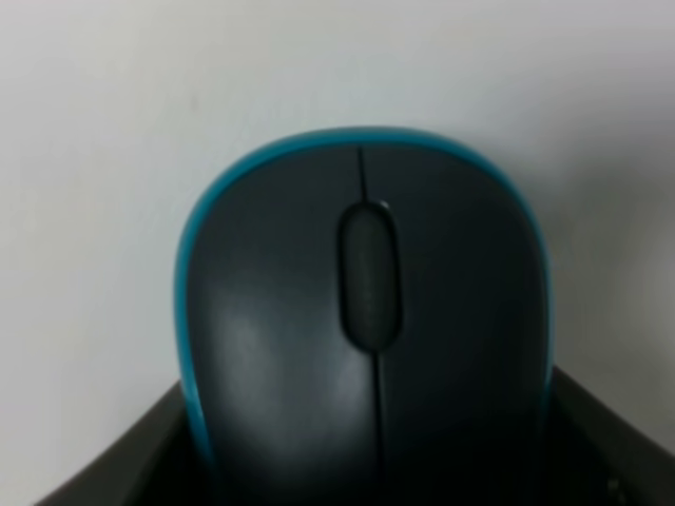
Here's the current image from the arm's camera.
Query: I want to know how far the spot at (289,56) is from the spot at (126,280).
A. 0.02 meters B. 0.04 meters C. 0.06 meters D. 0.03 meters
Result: C. 0.06 meters
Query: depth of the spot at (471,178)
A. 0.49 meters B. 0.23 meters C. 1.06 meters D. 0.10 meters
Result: D. 0.10 meters
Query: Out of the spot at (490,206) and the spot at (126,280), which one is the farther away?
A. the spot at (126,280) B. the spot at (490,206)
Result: A. the spot at (126,280)
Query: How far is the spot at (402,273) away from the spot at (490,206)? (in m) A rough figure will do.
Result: 0.02 meters
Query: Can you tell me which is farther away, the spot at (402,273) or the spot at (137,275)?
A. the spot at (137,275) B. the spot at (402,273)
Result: A. the spot at (137,275)
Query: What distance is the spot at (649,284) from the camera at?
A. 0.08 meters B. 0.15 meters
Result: B. 0.15 meters
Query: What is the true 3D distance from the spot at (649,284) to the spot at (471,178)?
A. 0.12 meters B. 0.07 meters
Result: B. 0.07 meters
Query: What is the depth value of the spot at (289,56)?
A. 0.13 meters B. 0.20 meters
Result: A. 0.13 meters
